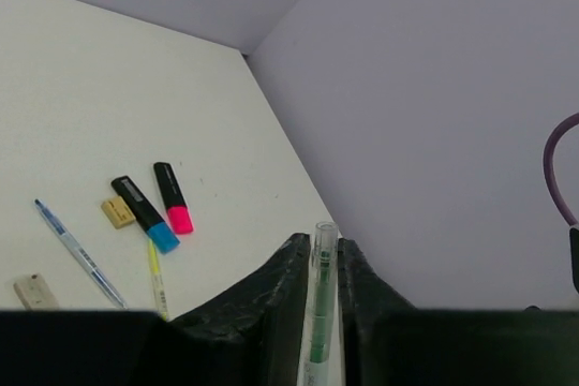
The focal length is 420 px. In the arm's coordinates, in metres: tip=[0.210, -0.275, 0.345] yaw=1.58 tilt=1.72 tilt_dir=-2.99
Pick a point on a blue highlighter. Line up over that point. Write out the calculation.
Blue highlighter: pixel (148, 216)
Spot straight below the gripper: below the picture
Error right in the picture ≈ 0.002 m
Error up in the picture ≈ 0.263 m
Picture right, in the arm's axes = (cos(yaw), sin(yaw)) = (cos(1.58), sin(1.58)) = (-0.009, 1.000)
Picture up, in the arm's axes = (-sin(yaw), cos(yaw)) = (-1.000, -0.009)
Move = error right · picture right + error up · picture up = 0.002 · (-0.009, 1.000) + 0.263 · (-1.000, -0.009) = (-0.263, 0.000) m
Target = tip + move = (0.210, -0.275) + (-0.263, 0.000) = (-0.053, -0.275) m
Distance to move = √((-0.263)² + 0.000²) = 0.263 m
Lined up to begin with (within 0.02 m)? 0.263 ≥ 0.02, so no
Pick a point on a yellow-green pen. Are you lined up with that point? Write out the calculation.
Yellow-green pen: pixel (157, 277)
Spot straight below the gripper: below the picture
Error right in the picture ≈ 0.045 m
Error up in the picture ≈ 0.205 m
Picture right, in the arm's axes = (cos(yaw), sin(yaw)) = (cos(1.58), sin(1.58)) = (-0.009, 1.000)
Picture up, in the arm's axes = (-sin(yaw), cos(yaw)) = (-1.000, -0.009)
Move = error right · picture right + error up · picture up = 0.045 · (-0.009, 1.000) + 0.205 · (-1.000, -0.009) = (-0.205, 0.043) m
Target = tip + move = (0.210, -0.275) + (-0.205, 0.043) = (0.005, -0.232) m
Distance to move = √((-0.205)² + 0.043²) = 0.209 m
Lined up (within 0.02 m)? 0.209 ≥ 0.02, so no
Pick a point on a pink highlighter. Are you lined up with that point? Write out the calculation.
Pink highlighter: pixel (173, 198)
Spot straight below the gripper: below the picture
Error right in the picture ≈ 0.019 m
Error up in the picture ≈ 0.310 m
Picture right, in the arm's axes = (cos(yaw), sin(yaw)) = (cos(1.58), sin(1.58)) = (-0.009, 1.000)
Picture up, in the arm's axes = (-sin(yaw), cos(yaw)) = (-1.000, -0.009)
Move = error right · picture right + error up · picture up = 0.019 · (-0.009, 1.000) + 0.310 · (-1.000, -0.009) = (-0.310, 0.016) m
Target = tip + move = (0.210, -0.275) + (-0.310, 0.016) = (-0.100, -0.259) m
Distance to move = √((-0.310)² + 0.016²) = 0.310 m
Lined up (within 0.02 m)? 0.310 ≥ 0.02, so no
